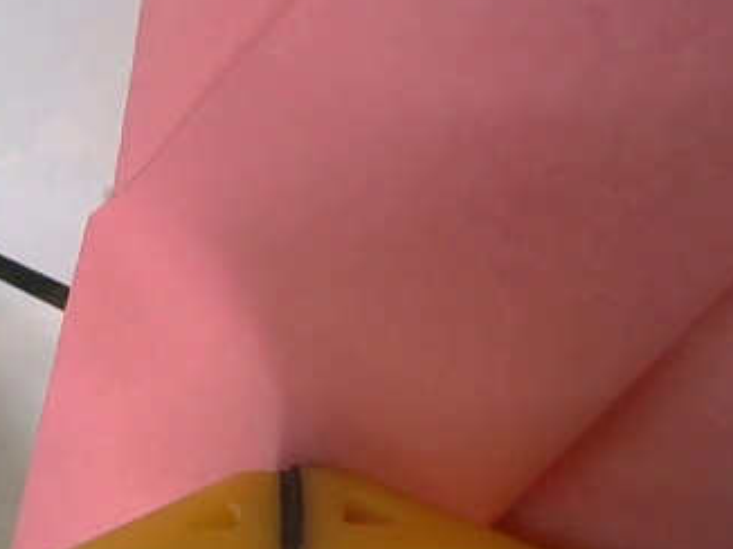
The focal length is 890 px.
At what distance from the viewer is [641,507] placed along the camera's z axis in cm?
7.3

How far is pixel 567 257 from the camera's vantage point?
68 mm

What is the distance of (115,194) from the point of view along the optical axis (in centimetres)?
9.8

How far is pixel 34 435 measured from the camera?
0.125 meters

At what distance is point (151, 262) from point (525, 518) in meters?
0.046

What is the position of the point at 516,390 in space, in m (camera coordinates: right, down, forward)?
(0.012, 0.009, 0.075)

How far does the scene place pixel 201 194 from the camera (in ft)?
0.287

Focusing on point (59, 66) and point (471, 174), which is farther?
point (59, 66)

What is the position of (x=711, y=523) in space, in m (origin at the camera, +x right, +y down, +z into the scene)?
(0.025, 0.018, 0.070)

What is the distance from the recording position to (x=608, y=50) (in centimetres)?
6.1

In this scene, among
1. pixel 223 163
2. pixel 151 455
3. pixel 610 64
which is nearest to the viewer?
pixel 610 64

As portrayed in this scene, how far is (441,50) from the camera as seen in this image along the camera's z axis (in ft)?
0.223

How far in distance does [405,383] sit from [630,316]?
0.071ft

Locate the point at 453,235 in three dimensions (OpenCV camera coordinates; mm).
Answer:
(7, -3, 73)

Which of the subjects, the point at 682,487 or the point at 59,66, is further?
the point at 59,66

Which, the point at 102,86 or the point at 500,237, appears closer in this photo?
the point at 500,237

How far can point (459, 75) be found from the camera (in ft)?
0.223

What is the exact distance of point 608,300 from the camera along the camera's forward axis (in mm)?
68

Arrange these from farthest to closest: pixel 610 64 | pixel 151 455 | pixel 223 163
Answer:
pixel 151 455
pixel 223 163
pixel 610 64

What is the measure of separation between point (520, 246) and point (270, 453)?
39 mm

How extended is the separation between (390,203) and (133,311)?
39 mm

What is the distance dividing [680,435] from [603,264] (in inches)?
0.54
